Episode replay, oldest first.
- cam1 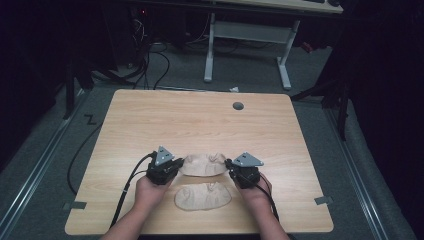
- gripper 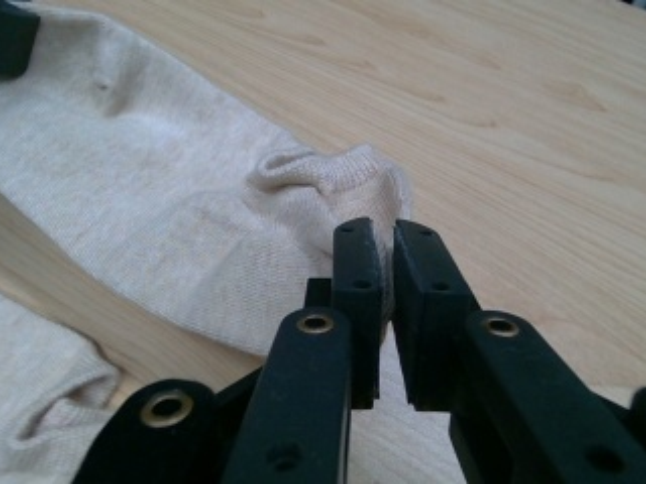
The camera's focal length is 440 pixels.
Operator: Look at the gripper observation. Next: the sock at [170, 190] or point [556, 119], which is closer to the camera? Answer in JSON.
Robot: {"estimate": "sock at [170, 190]"}
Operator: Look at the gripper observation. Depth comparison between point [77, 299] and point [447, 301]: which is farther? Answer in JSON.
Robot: {"estimate": "point [77, 299]"}
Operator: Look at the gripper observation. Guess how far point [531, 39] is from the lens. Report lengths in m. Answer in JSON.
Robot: {"estimate_m": 0.296}
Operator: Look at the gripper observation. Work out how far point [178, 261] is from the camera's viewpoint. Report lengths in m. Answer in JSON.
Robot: {"estimate_m": 0.104}
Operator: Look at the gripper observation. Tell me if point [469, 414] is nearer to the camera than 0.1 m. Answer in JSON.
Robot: {"estimate": true}
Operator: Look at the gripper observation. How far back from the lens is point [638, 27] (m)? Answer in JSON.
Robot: {"estimate_m": 0.322}
